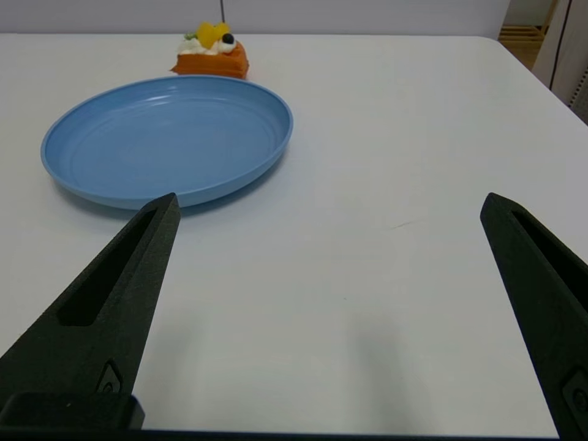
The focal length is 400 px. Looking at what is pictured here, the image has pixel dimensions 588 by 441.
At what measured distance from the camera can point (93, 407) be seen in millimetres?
61

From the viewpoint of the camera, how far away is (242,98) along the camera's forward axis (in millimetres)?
381

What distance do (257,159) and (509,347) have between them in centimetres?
21.2

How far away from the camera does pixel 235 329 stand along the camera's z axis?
0.199m

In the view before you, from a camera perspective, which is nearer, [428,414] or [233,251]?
[428,414]

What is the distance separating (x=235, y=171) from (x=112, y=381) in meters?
0.233

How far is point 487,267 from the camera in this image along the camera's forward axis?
0.230 m

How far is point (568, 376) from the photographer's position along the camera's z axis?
0.272 feet

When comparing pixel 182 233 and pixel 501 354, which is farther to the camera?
pixel 182 233

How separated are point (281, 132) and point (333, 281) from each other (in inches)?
6.03

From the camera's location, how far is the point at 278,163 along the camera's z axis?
1.045 ft

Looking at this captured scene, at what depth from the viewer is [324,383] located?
0.177 meters

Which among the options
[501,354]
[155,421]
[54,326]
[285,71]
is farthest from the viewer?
[285,71]

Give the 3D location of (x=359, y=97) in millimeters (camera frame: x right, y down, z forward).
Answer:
(70, -131, 423)

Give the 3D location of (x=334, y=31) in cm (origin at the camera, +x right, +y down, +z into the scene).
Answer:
(6.0, -27.9, 58.4)

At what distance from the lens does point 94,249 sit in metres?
0.244

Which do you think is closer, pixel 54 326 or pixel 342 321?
pixel 54 326

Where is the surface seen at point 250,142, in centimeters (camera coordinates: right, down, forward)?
(-3.7, -6.6, 33.5)

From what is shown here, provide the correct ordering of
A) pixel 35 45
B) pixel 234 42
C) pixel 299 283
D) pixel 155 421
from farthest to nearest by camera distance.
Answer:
pixel 35 45 → pixel 234 42 → pixel 299 283 → pixel 155 421

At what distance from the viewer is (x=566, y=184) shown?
0.972 ft

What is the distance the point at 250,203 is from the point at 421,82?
0.291 metres

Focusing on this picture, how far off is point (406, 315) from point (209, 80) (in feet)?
0.992

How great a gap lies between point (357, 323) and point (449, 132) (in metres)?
0.235
